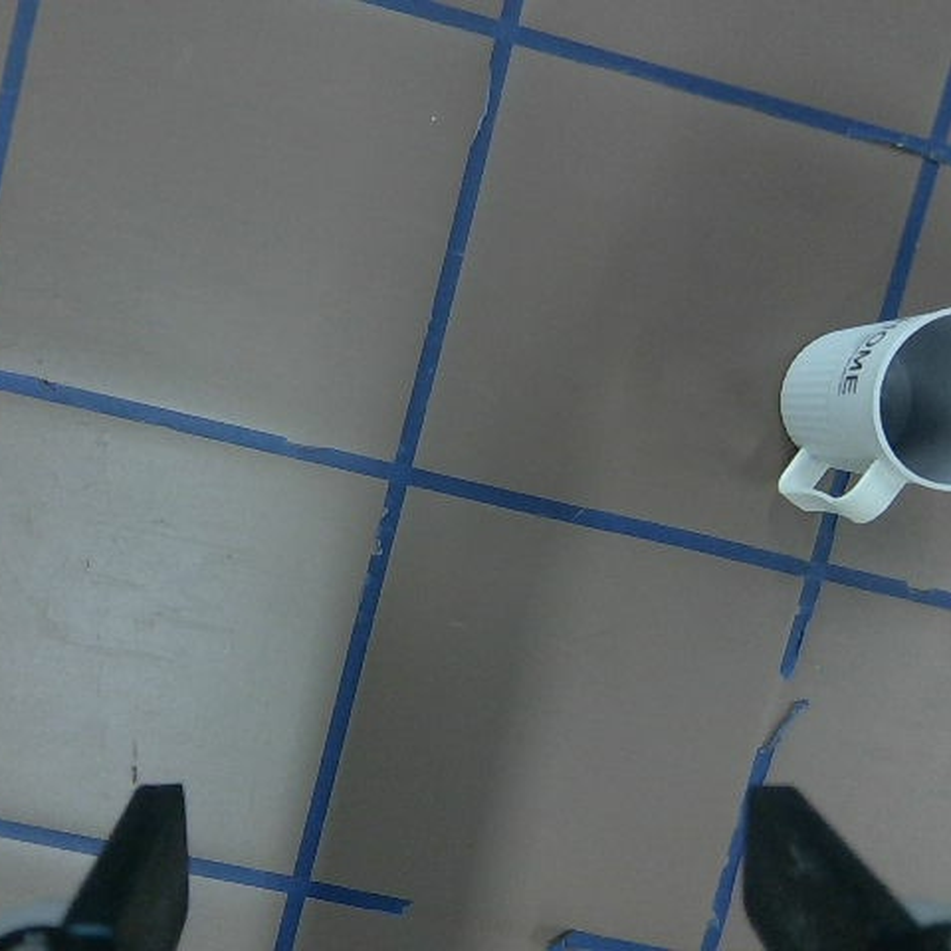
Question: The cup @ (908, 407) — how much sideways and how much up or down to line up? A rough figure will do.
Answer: Right 273 millimetres and up 60 millimetres

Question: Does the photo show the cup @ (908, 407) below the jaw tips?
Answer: No

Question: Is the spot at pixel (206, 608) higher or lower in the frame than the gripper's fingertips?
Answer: Higher

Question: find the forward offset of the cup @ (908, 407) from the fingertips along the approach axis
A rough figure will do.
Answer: 349 millimetres

